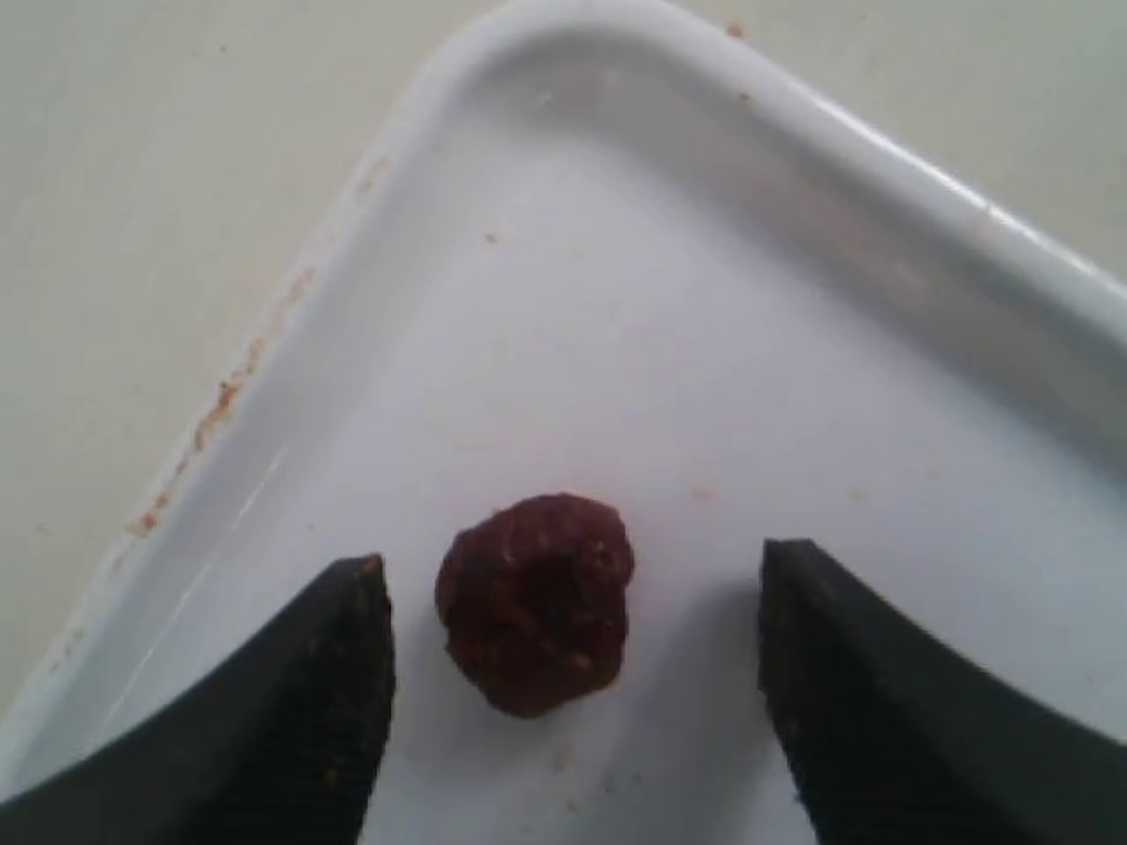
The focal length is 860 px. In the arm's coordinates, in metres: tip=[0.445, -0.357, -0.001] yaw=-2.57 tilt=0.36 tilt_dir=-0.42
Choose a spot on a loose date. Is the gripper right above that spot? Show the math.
Loose date: at (534, 604)
Spot straight below the gripper: (572, 614)
Error right in the picture ≈ -0.005 m
Error up in the picture ≈ 0.002 m
Picture right, in the arm's axes = (cos(yaw), sin(yaw)) = (cos(-2.57), sin(-2.57)) = (-0.841, -0.541)
Picture up, in the arm's axes = (-sin(yaw), cos(yaw)) = (0.541, -0.841)
Move = error right · picture right + error up · picture up = -0.005 · (-0.841, -0.541) + 0.002 · (0.541, -0.841) = (0.005, 0.001) m
Target = tip + move = (0.445, -0.357) + (0.005, 0.001) = (0.450, -0.356) m
Distance to move = √(0.005² + 0.001²) = 0.005 m
Lined up (within 0.02 m)? 0.005 < 0.02, so yes
